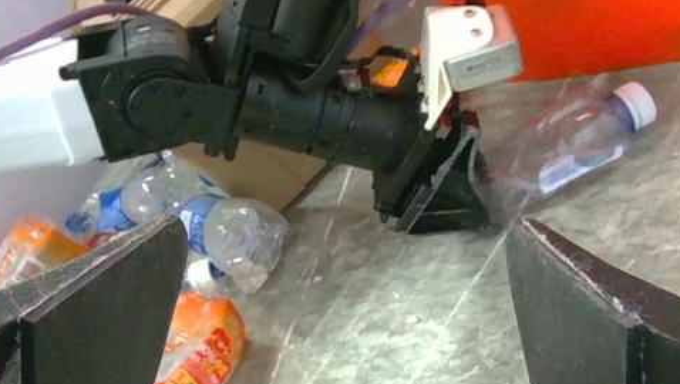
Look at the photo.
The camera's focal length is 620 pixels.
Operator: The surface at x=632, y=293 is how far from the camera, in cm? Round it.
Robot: about 9 cm
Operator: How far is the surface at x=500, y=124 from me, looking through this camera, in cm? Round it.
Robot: about 52 cm
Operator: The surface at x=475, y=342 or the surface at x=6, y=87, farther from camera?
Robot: the surface at x=475, y=342
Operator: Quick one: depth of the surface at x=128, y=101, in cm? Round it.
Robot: about 33 cm
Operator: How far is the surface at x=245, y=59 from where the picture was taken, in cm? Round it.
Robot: about 35 cm
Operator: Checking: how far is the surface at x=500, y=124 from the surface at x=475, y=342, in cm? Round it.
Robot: about 19 cm
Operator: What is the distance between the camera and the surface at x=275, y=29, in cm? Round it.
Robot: about 34 cm
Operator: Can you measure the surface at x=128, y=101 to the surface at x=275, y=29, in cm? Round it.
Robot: about 9 cm
